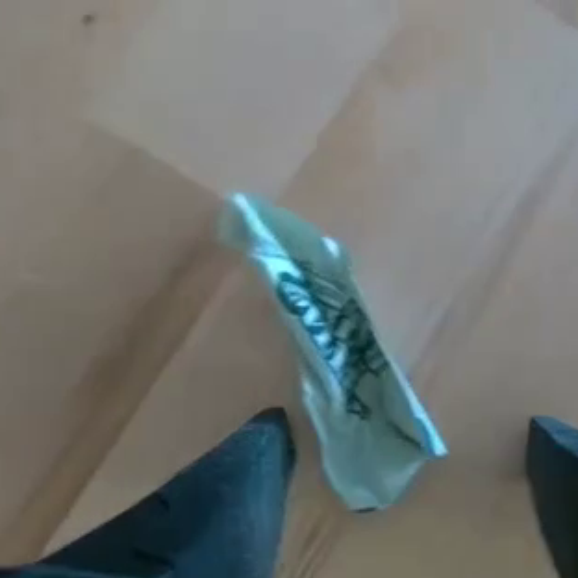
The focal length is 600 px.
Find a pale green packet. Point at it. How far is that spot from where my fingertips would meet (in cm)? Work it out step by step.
Where the fingertips would meet: at (412, 438), depth ≈ 10.9 cm
Pale green packet: at (376, 434), depth ≈ 9.3 cm
Ahead = object depth − fingertip depth = 9.3 − 10.9 = -1.6 cm
Right of the fingertips ≈ -0.7 cm
Down from the fingertips ≈ -0.3 cm
Distance = √(ahead² + right² + down²) = √((-1.6)² + (-0.7)² + (-0.3)²) = 1.8 cm
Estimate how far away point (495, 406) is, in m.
0.10
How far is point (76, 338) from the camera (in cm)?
10.2
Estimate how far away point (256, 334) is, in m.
0.10
